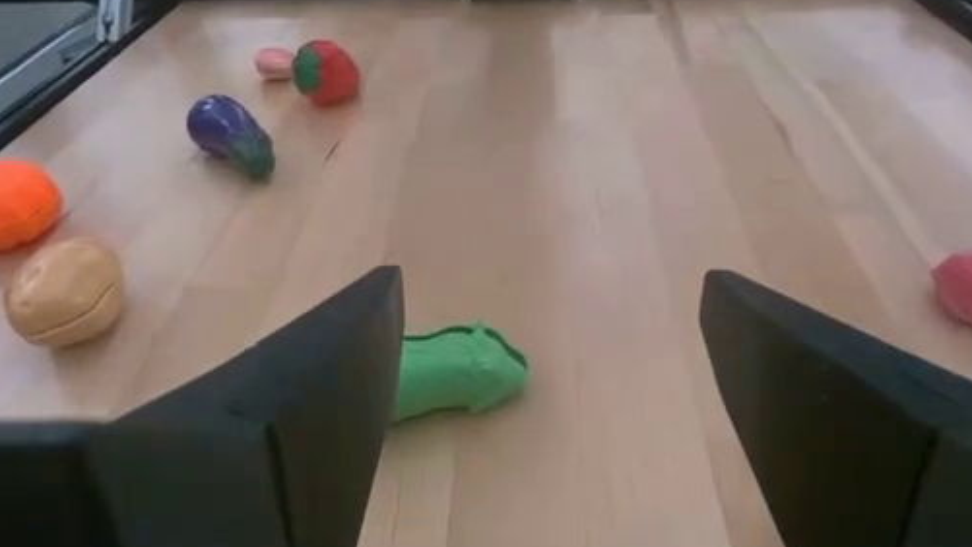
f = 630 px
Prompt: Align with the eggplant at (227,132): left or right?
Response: left

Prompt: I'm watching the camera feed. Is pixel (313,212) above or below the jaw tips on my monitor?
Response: above

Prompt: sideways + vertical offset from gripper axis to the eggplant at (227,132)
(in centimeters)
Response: left by 17.1 centimeters; down by 3.7 centimeters

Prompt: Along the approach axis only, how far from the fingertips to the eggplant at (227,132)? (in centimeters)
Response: 27.6 centimeters

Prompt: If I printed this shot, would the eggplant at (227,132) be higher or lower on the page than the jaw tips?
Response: higher

